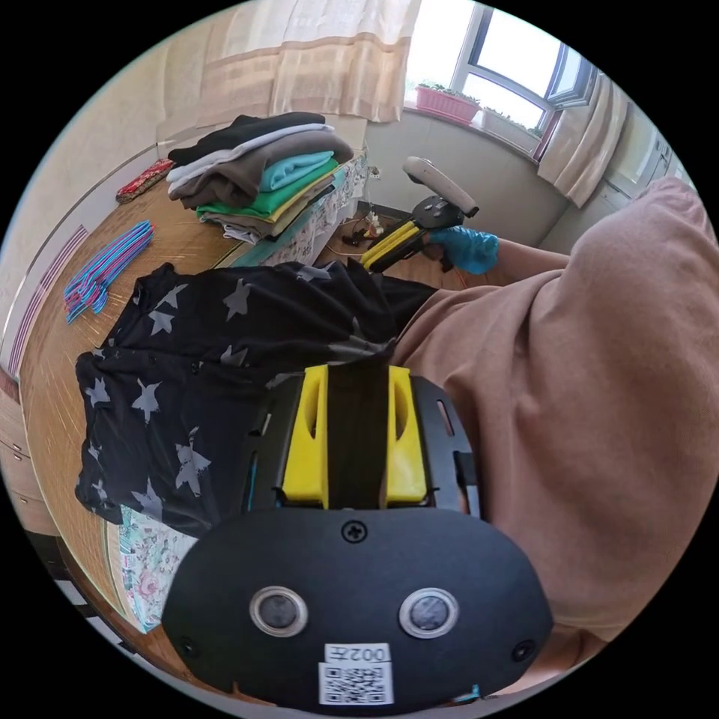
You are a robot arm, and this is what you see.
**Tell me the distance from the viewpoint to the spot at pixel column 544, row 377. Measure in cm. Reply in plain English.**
The z-distance from the camera to the spot at pixel column 544, row 377 is 15.2 cm.

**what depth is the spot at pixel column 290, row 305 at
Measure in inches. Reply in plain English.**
From the viewpoint of this photo, the spot at pixel column 290, row 305 is 15.1 in away.

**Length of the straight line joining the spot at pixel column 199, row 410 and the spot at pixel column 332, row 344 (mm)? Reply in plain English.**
Taking depth into account, the spot at pixel column 199, row 410 and the spot at pixel column 332, row 344 are 300 mm apart.

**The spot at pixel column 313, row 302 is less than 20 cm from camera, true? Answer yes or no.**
no

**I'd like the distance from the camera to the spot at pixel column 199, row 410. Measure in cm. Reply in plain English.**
The camera sees the spot at pixel column 199, row 410 at a depth of 33.9 cm.

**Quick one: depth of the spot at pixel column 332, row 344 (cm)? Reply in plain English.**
The distance from the camera to the spot at pixel column 332, row 344 is 33.4 cm.

